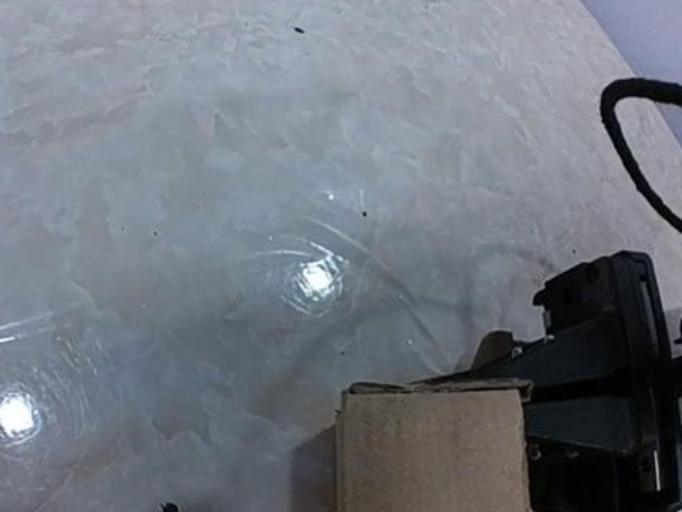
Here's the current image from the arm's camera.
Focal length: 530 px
Along the depth axis, the spot at pixel (673, 180) lies beyond the spot at pixel (395, 500) by 357 millimetres.
Measured from the camera, the spot at pixel (51, 403) is 170 millimetres away.
Seen from the camera, the spot at pixel (678, 62) lies at a depth of 558 millimetres.
